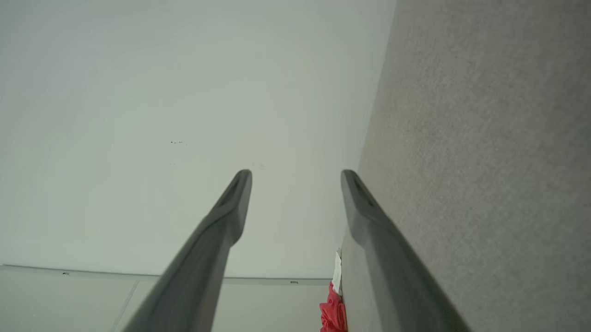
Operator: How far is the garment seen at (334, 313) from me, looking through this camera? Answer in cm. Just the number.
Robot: 55.4
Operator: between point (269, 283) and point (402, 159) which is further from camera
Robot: point (269, 283)
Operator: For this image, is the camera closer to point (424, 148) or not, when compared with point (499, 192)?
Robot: no
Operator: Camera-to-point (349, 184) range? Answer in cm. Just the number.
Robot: 9.6
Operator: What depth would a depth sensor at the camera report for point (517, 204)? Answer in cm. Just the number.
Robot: 13.2
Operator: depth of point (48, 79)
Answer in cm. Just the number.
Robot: 55.4
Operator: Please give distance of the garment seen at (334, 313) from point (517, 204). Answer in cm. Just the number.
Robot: 54.8
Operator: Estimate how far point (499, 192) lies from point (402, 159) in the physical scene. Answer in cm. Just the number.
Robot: 13.0
